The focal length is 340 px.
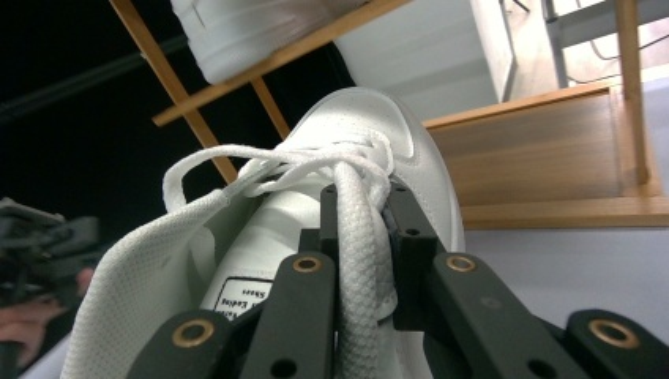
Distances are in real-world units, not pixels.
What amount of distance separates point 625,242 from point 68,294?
479 millimetres

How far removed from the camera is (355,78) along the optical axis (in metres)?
2.074

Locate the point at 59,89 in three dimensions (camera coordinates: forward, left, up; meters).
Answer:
(1.028, 0.830, 0.301)

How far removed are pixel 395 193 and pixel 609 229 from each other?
8.22 inches

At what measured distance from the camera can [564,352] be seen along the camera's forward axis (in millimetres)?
50

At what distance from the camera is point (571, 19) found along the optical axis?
147.6 cm

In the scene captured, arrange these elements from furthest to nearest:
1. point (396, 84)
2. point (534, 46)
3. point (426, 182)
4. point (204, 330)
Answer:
1. point (534, 46)
2. point (396, 84)
3. point (426, 182)
4. point (204, 330)

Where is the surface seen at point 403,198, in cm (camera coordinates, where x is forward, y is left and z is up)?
(10.1, -2.0, -0.3)

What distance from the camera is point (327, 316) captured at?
0.192ft

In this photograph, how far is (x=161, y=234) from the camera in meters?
0.089

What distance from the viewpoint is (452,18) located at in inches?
64.68

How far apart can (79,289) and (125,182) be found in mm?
931

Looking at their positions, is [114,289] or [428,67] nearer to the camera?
[114,289]

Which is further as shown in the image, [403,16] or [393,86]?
[393,86]

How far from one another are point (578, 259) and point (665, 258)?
41 mm

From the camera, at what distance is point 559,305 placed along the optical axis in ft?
0.667

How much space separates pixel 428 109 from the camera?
198.4 cm
